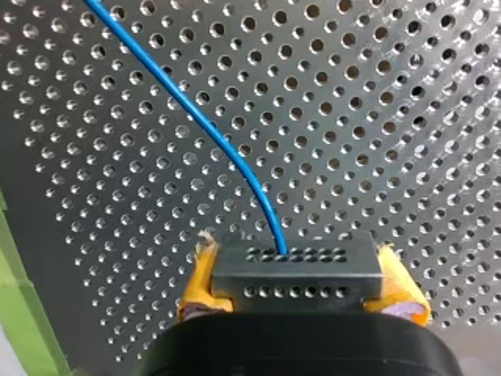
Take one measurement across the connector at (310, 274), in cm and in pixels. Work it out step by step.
True span ~ 4.3 cm
Edges: (212, 281), (379, 270)
Apparent span = sqrt((379 - 212)**2 + (281 - 270)**2) = 167 px
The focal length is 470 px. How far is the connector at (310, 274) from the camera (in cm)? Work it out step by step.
Depth = focal length * true span / apparent span = 470 * 4.3 / 167 = 12.1 cm
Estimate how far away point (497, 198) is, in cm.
33.5
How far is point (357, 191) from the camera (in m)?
0.339
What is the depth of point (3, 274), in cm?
38.5
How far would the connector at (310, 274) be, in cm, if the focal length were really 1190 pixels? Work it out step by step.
Depth = focal length * true span / apparent span = 1190 * 4.3 / 167 = 30.6 cm
